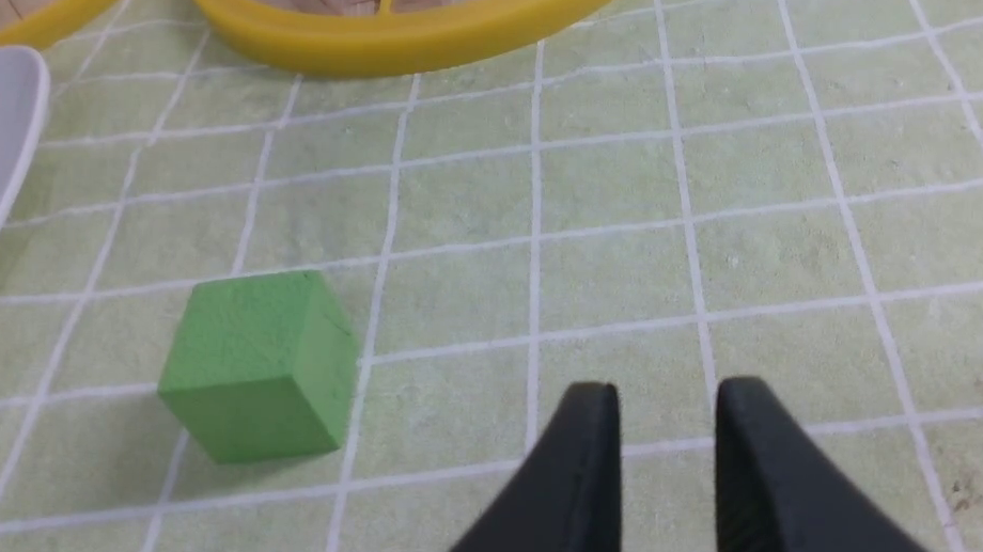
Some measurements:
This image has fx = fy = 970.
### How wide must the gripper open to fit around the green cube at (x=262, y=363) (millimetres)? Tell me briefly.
The green cube at (x=262, y=363) is approximately 52 millimetres in width.

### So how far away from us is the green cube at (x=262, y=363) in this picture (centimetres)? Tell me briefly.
The depth of the green cube at (x=262, y=363) is 23.8 centimetres.

